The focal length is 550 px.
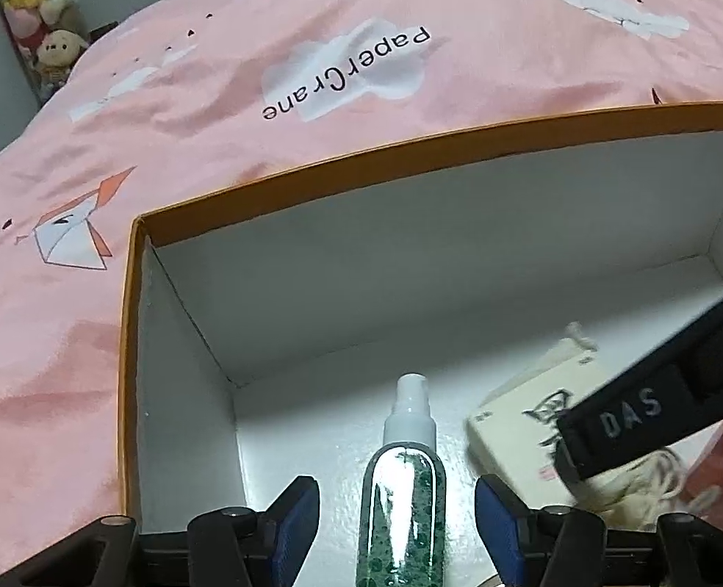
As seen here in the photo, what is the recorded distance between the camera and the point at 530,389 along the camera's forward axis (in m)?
0.206

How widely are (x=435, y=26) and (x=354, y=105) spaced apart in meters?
0.107

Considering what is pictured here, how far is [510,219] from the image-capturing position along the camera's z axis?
23.7cm

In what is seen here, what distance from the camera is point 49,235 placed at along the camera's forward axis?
34.1cm

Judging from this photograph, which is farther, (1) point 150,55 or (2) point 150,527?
(1) point 150,55

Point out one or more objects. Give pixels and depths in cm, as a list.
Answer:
- pink bedspread [27,308]: 28.1 cm

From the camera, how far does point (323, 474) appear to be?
231mm

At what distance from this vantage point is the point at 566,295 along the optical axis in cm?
27.9

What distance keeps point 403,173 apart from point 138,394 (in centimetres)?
12.4

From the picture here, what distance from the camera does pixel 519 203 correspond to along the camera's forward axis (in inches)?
9.12

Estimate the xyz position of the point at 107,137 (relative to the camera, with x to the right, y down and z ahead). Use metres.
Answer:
(-0.246, -0.156, 0.480)

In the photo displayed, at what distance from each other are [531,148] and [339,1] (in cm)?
39.0

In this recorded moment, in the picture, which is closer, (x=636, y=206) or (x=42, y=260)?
(x=636, y=206)

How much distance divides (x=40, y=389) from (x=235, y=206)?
5.47 inches

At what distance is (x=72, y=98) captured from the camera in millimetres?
657

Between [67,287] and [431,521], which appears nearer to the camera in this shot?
[431,521]

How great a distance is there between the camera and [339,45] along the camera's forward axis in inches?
19.11

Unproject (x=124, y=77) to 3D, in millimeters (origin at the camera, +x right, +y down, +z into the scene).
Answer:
(-320, -298, 655)
